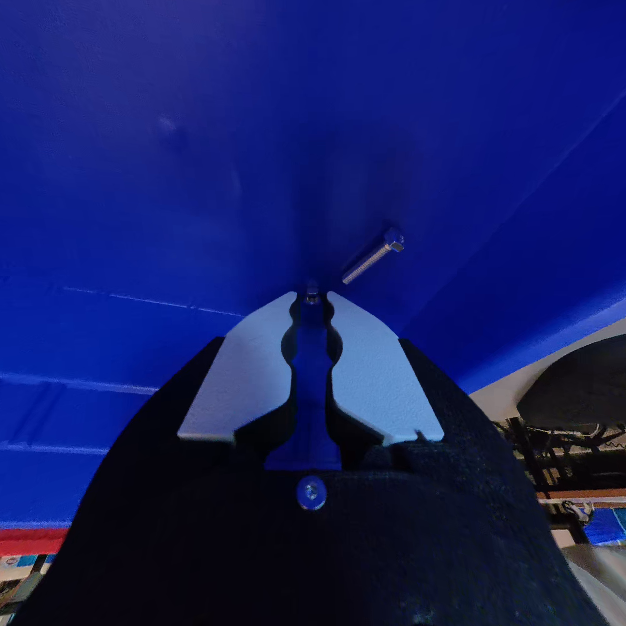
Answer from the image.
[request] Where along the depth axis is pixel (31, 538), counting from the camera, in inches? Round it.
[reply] That's 11 inches.
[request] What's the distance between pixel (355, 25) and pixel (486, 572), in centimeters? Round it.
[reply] It's about 12 centimeters.
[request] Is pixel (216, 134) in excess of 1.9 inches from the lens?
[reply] Yep
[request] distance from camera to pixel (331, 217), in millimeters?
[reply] Depth: 109 millimeters.
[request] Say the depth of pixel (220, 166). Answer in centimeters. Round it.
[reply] The depth is 9 centimeters.
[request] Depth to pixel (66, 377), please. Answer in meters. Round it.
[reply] Its depth is about 0.12 meters.
